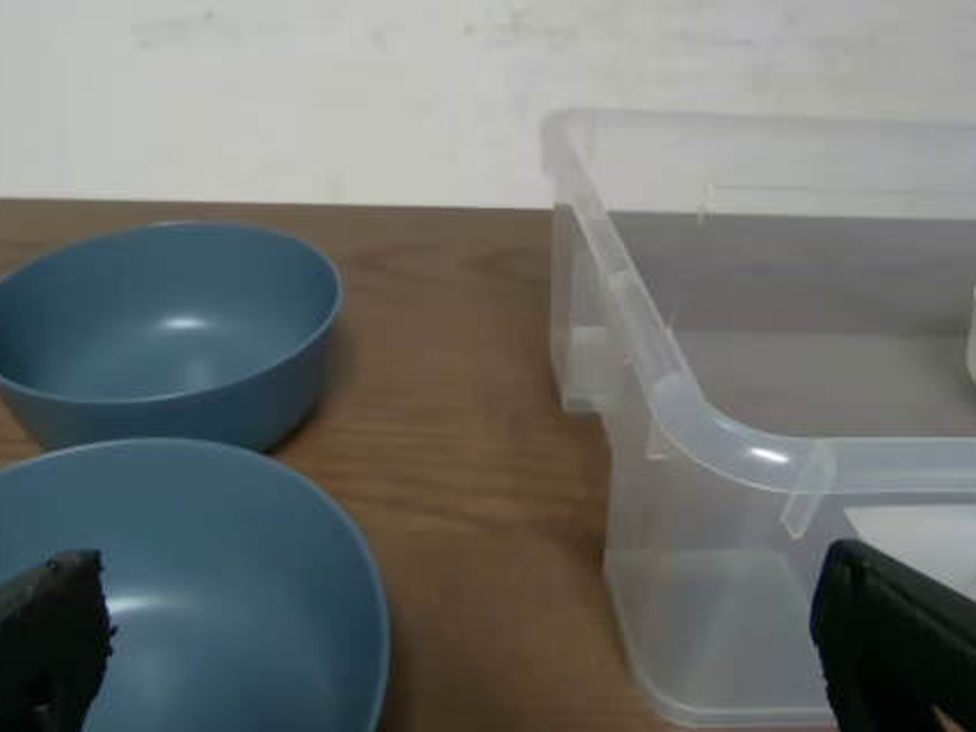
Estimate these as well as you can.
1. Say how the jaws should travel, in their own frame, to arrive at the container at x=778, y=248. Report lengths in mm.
189 millimeters to the right, then 75 millimeters down, then 325 millimeters forward.
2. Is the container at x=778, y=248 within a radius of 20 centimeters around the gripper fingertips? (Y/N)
N.
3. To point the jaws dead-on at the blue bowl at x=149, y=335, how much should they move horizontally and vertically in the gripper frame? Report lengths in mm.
162 millimeters to the left, then 113 millimeters down.
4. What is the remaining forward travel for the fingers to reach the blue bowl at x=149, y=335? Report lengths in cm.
29.0 centimeters.
